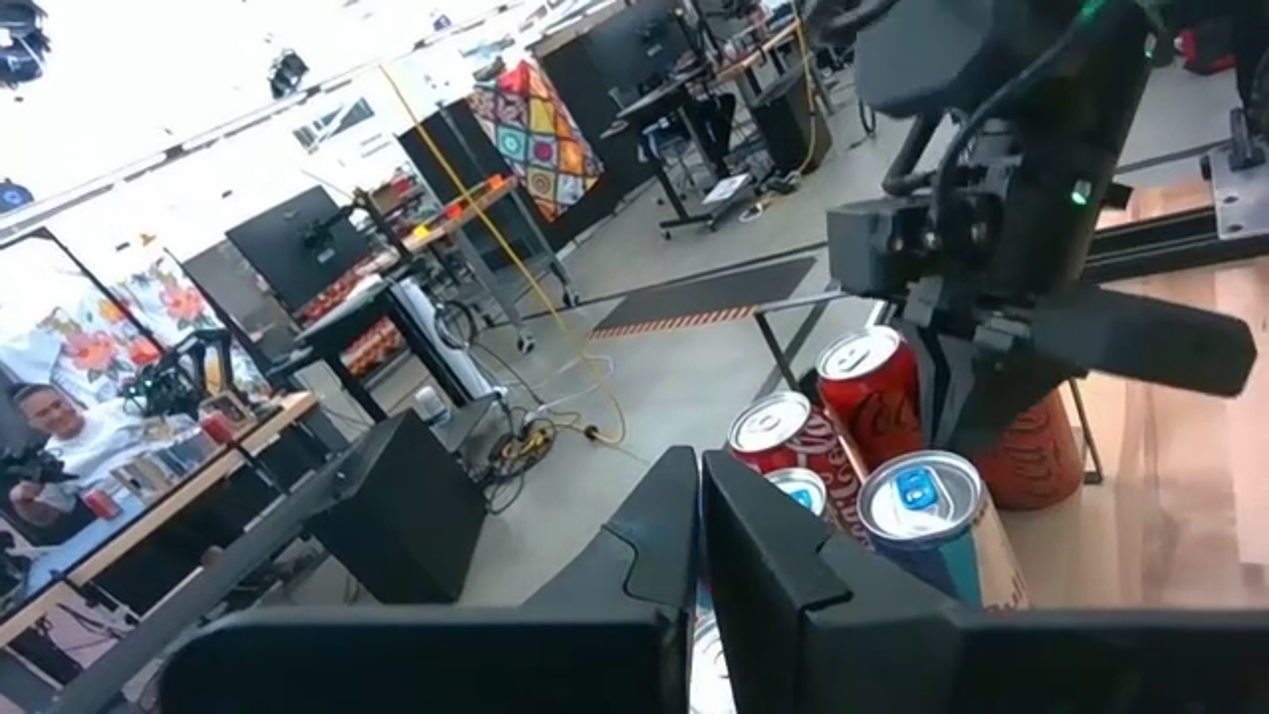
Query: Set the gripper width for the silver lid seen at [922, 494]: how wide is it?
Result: 5.0 cm
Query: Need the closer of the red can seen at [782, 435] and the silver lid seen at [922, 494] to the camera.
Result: the silver lid
